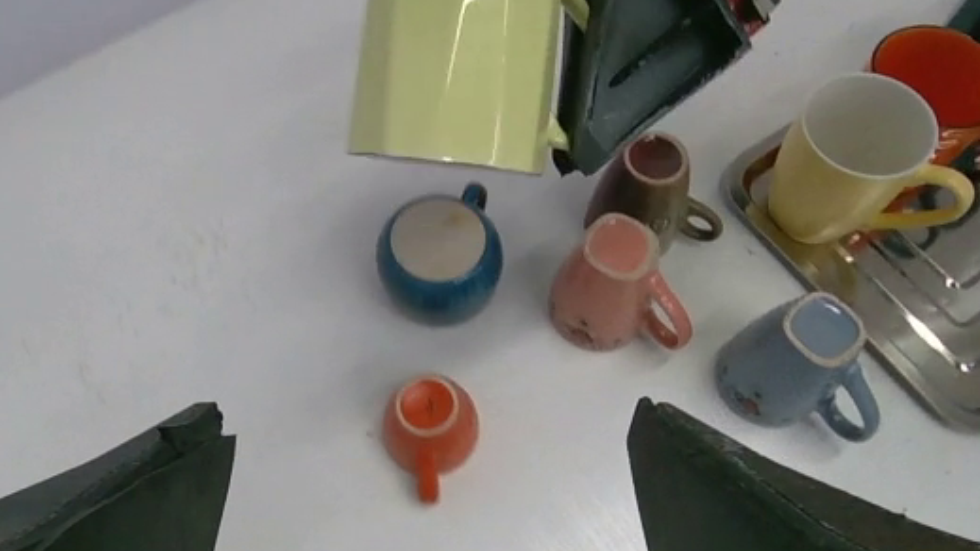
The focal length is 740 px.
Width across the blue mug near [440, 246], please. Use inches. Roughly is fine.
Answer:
3 in
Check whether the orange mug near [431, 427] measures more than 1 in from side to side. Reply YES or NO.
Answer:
YES
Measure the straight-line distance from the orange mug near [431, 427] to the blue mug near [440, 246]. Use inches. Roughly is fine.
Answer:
5 in
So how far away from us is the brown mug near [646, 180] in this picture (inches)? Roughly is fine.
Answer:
18 in
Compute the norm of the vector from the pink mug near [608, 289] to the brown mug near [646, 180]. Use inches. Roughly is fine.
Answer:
3 in
